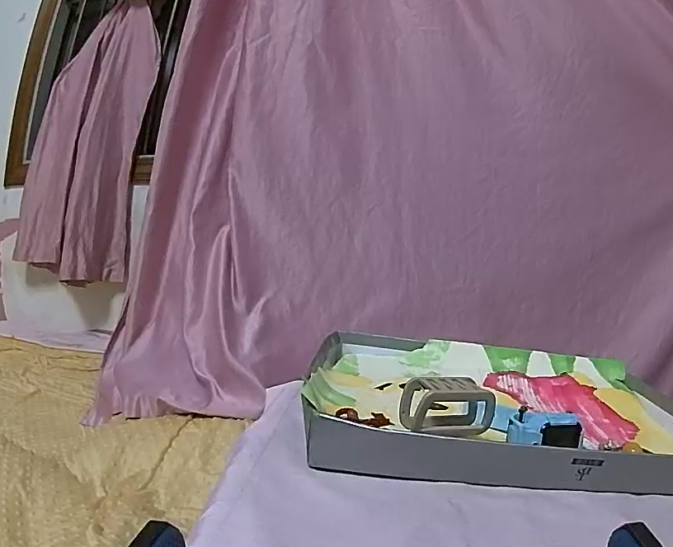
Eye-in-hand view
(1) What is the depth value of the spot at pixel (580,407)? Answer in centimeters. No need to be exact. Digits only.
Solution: 46
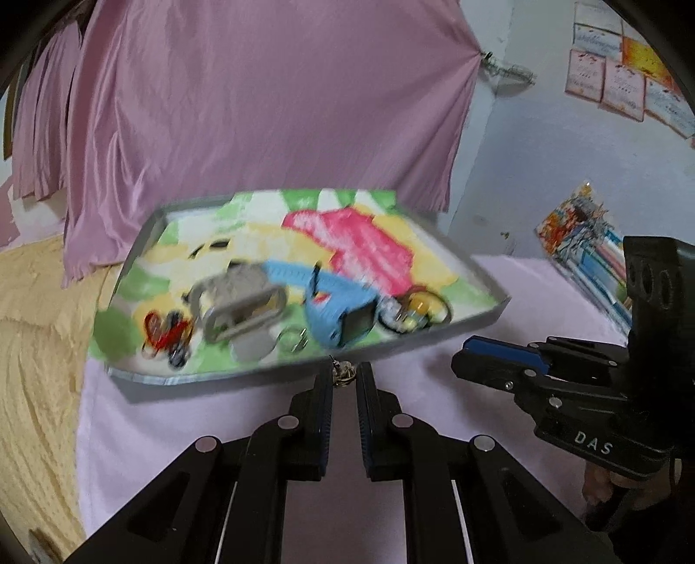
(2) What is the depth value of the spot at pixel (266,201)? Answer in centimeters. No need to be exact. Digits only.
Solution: 32
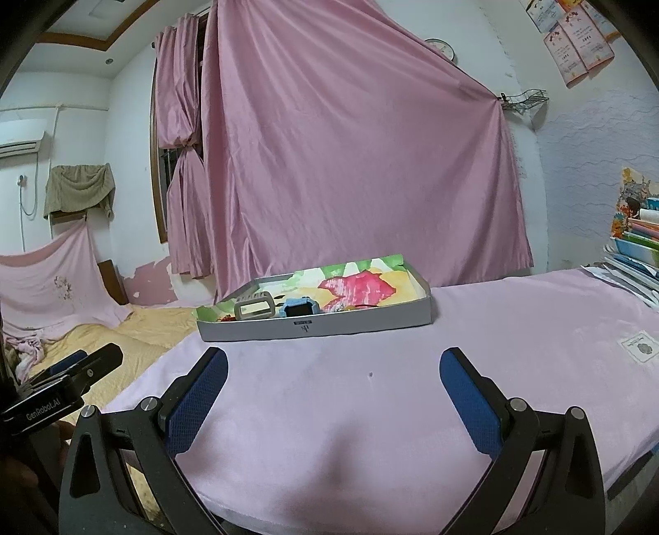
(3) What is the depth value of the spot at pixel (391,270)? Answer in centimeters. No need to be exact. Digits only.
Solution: 51
